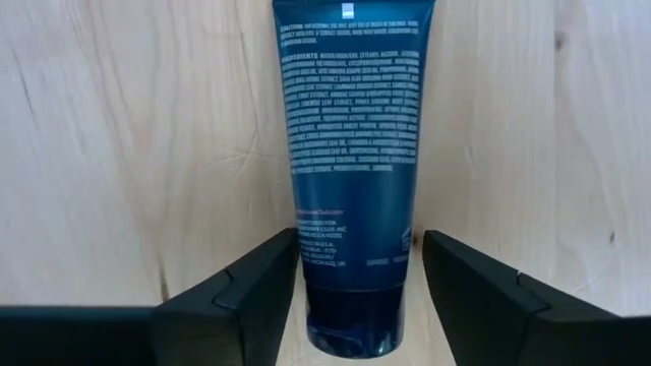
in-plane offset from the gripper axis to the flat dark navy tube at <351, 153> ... 0.4 cm left / 3.5 cm up.
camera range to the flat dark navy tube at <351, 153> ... 8.4 cm.
